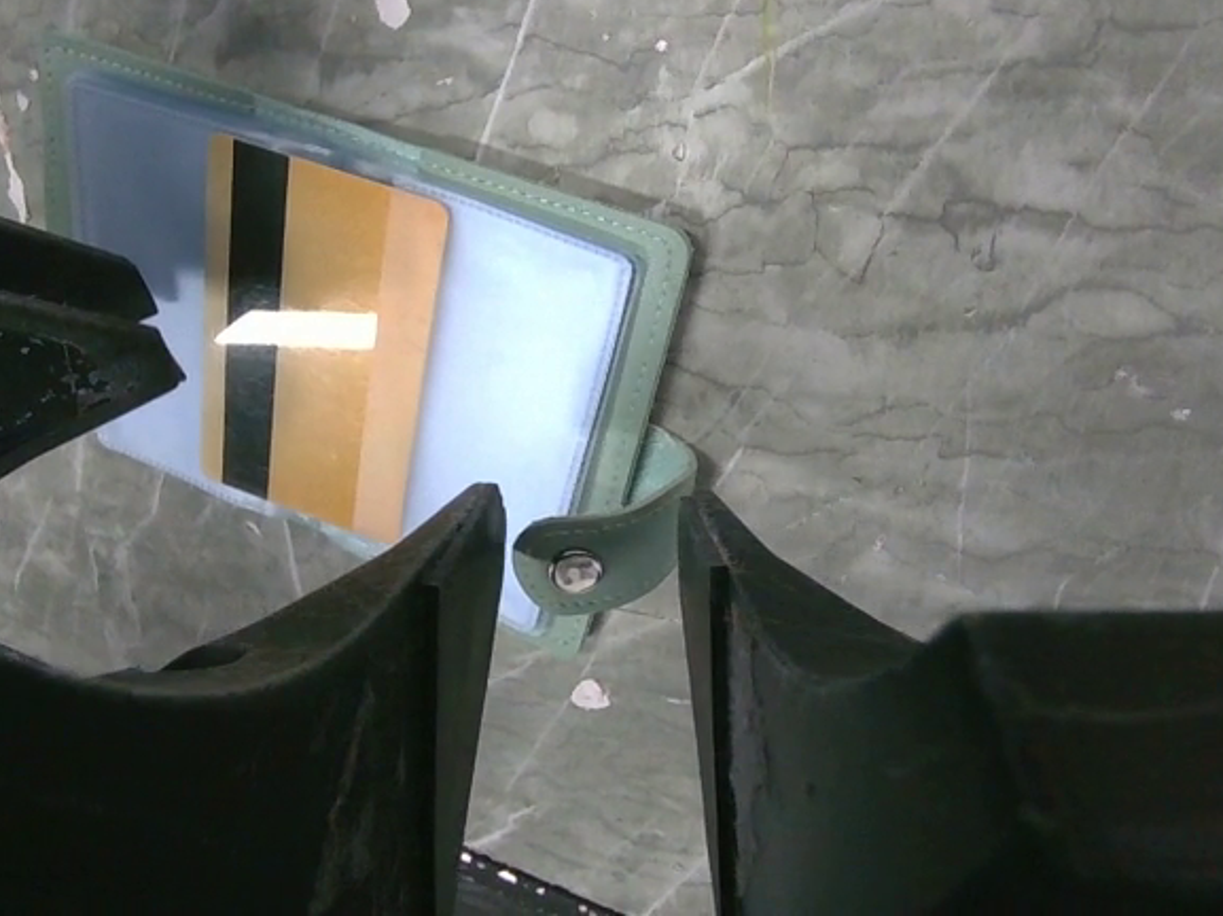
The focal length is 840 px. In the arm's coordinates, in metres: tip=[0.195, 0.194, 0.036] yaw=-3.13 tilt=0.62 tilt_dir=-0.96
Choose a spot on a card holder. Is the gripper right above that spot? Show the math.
Card holder: at (560, 289)
Spot straight below the gripper: (604, 495)
Gap right in the picture: about -0.021 m
Gap up in the picture: about 0.029 m
Picture right, in the arm's axes = (cos(yaw), sin(yaw)) = (cos(-3.13), sin(-3.13)) = (-1.000, -0.012)
Picture up, in the arm's axes = (-sin(yaw), cos(yaw)) = (0.012, -1.000)
Move = gap right * picture right + gap up * picture up = -0.021 * (-1.000, -0.012) + 0.029 * (0.012, -1.000) = (0.021, -0.029) m
Target = tip + move = (0.195, 0.194) + (0.021, -0.029) = (0.216, 0.165) m
Length of the move = sqrt(0.021^2 + (-0.029)^2) = 0.036 m
Lined up (within 0.02 m)? 0.036 >= 0.02, so no
